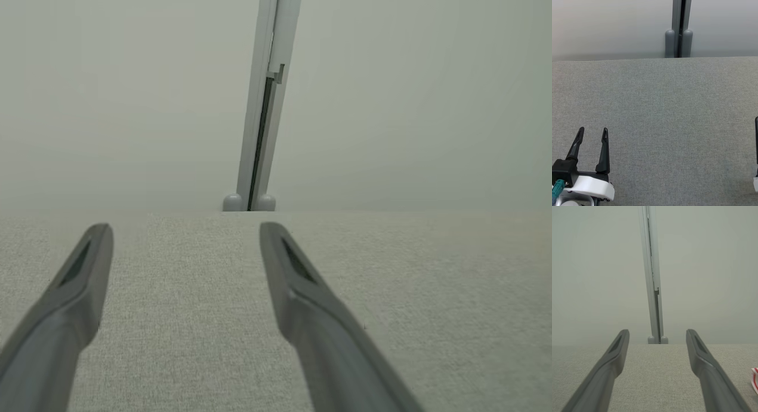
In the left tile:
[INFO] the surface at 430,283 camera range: 358 millimeters
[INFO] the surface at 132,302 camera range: 266 millimeters
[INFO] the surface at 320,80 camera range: 726 millimeters
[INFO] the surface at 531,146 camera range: 950 millimeters
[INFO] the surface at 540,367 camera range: 285 millimeters
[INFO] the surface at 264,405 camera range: 215 millimeters
